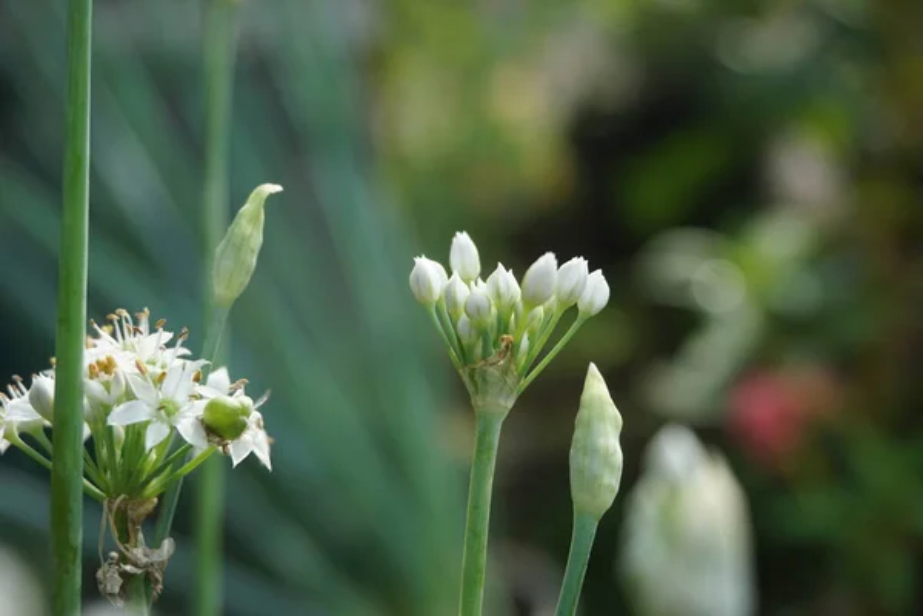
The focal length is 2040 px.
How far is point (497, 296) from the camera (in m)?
0.288
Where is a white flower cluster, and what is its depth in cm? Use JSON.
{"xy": [505, 307], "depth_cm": 28.7}
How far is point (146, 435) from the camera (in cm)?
26.7
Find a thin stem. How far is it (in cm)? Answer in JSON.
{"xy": [49, 467], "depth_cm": 25.5}
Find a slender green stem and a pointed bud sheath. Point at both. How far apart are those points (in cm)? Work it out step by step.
Slender green stem: pixel (553, 353), depth ≈ 27.9 cm
Pointed bud sheath: pixel (596, 448), depth ≈ 27.7 cm
Gap across the image ≈ 1.4 cm
Depth gap = 27.9 - 27.7 = 0.2 cm
Distance = √(gap across the image² + depth gap²) = √(1.4² + 0.2²) = 1.4 cm
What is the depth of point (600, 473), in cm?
27.5
